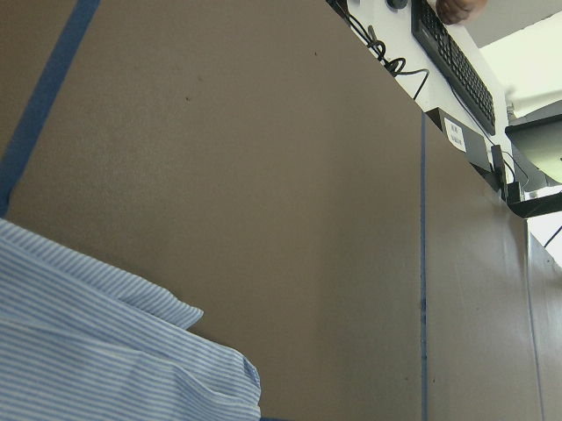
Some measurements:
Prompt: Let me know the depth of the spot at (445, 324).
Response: 47.9 cm.

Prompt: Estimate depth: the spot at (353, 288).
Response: 36.6 cm.

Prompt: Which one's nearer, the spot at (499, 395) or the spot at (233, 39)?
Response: The spot at (233, 39).

